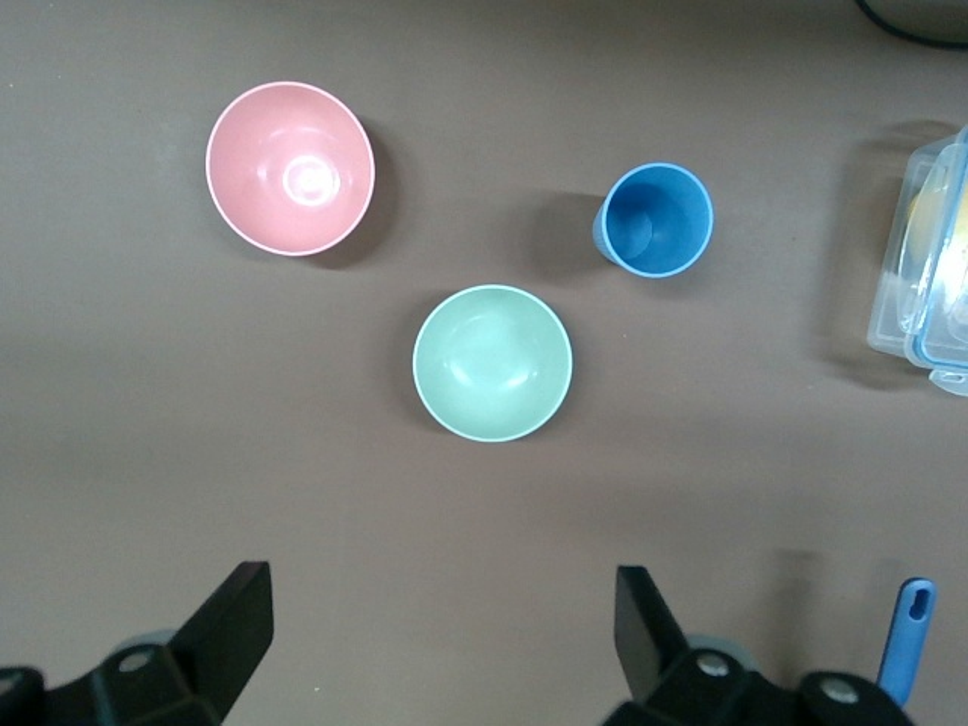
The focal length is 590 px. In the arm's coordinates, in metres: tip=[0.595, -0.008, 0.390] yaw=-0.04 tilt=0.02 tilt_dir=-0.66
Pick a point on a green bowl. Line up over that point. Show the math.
Green bowl: at (492, 351)
Going straight down, the gripper lands at: (466, 377)
Gap right in the image: about 0.025 m
Gap up in the image: about 0.024 m
Image right, in the arm's axes = (cos(yaw), sin(yaw)) = (cos(-0.04), sin(-0.04)) = (0.999, -0.040)
Image up, in the arm's axes = (-sin(yaw), cos(yaw)) = (0.040, 0.999)
Move = gap right * image right + gap up * image up = 0.025 * (0.999, -0.040) + 0.024 * (0.040, 0.999) = (0.026, 0.023) m
New position = tip + move = (0.595, -0.008) + (0.026, 0.023) = (0.621, 0.015) m
Distance to move = sqrt(0.026^2 + 0.023^2) = 0.035 m
Lined up before the move (within 0.02 m)? 0.035 >= 0.02, so no
